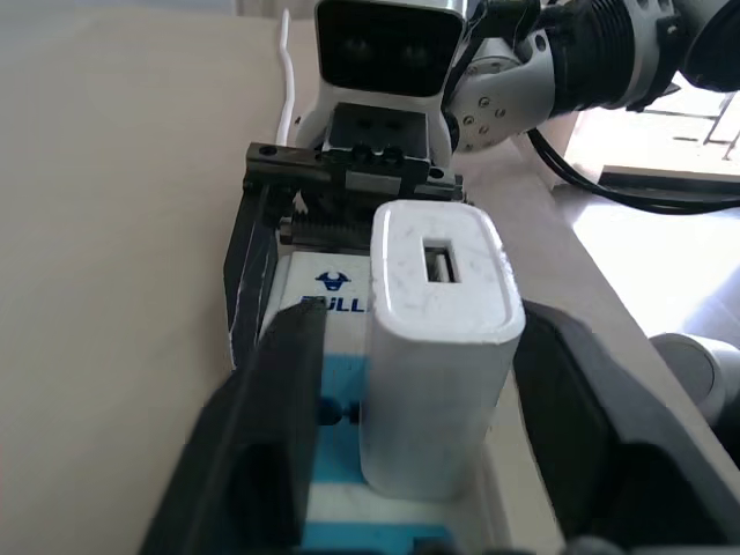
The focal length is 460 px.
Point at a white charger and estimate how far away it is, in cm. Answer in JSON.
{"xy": [445, 301], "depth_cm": 7.7}
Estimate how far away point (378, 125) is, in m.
0.157
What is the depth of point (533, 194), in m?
0.276
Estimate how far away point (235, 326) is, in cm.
12.7
